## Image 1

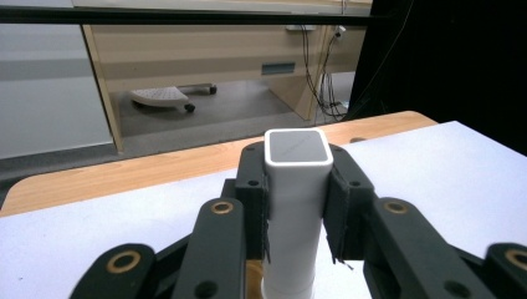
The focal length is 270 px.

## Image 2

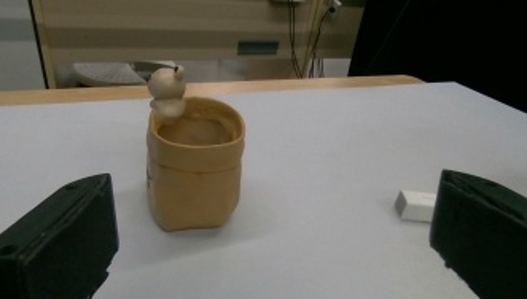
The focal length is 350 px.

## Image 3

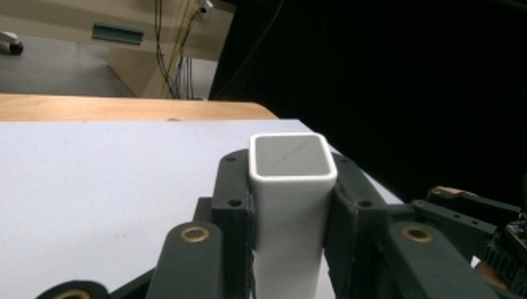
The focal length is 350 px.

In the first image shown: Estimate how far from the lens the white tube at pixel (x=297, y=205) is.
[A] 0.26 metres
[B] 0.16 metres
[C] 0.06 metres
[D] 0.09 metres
D
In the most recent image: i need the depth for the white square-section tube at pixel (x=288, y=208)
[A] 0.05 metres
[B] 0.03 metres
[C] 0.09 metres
C
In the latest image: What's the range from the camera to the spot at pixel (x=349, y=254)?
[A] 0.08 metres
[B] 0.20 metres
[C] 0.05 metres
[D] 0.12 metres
A
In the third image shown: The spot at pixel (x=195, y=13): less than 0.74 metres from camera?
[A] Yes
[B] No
B
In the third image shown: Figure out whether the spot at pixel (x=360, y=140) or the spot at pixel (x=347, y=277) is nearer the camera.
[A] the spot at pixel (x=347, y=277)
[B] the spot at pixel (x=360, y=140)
A
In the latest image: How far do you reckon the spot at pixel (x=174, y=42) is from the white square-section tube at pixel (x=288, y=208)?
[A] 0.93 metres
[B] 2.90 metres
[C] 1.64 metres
C
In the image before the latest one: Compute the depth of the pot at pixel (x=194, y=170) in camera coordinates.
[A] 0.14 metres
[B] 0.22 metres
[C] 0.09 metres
B
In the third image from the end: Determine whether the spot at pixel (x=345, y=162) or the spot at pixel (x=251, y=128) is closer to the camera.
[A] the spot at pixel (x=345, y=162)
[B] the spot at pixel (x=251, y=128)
A
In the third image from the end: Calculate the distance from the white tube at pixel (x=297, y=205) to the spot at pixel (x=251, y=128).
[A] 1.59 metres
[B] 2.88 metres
A
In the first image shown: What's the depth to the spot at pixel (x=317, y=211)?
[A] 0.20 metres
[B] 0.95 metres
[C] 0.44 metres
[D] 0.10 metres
D
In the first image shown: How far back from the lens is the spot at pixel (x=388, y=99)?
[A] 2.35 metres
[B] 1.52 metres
B
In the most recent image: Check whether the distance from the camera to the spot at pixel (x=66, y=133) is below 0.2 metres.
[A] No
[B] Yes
A
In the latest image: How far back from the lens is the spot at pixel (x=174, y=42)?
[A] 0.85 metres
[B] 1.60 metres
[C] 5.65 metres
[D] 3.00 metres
B
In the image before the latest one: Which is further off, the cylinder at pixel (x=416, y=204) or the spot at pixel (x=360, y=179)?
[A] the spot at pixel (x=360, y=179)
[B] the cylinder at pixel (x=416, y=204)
A
